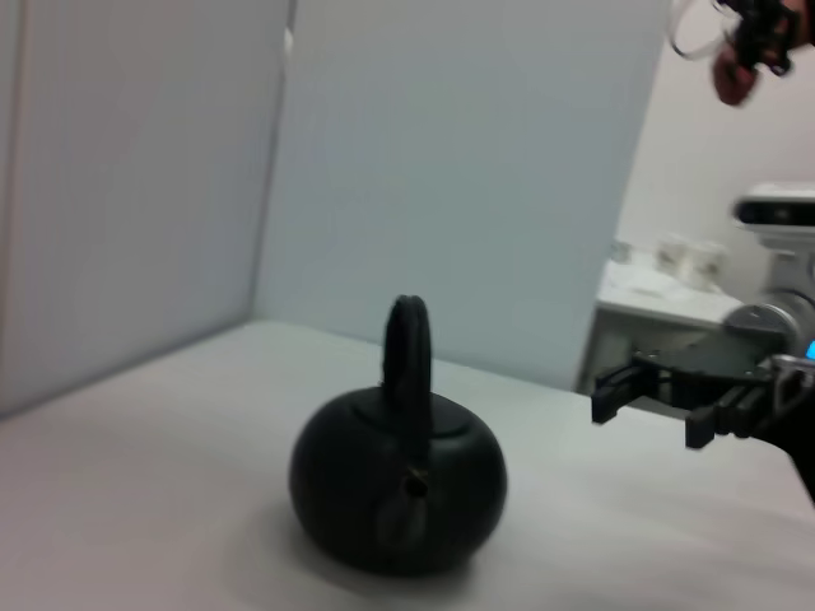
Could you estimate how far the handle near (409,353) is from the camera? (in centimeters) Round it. Its depth is about 44 cm.
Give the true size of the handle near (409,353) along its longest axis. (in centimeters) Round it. My estimate is 8 cm.
